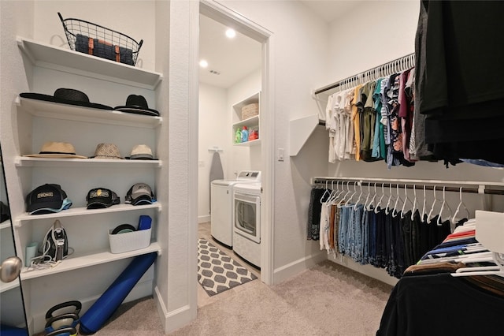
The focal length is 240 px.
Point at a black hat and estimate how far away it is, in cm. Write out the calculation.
Pixel: (66, 98)
Edge pixels: (20, 93), (112, 108)
Span in pixels = sqrt((112 - 20)^2 + (108 - 93)^2) = 93 px
True span: about 50.6 cm
Depth = focal length * true span / span in pixels = 240 * 50.6 / 93 = 130.6 cm
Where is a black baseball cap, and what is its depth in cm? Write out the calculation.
Pixel: (47, 199)
Edge pixels: (26, 203), (67, 197)
Span in pixels = sqrt((67 - 26)^2 + (203 - 197)^2) = 41 px
True span: about 22.1 cm
Depth = focal length * true span / span in pixels = 240 * 22.1 / 41 = 129.4 cm
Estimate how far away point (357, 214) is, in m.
1.790
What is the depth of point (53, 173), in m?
1.441
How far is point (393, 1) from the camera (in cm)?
186.9
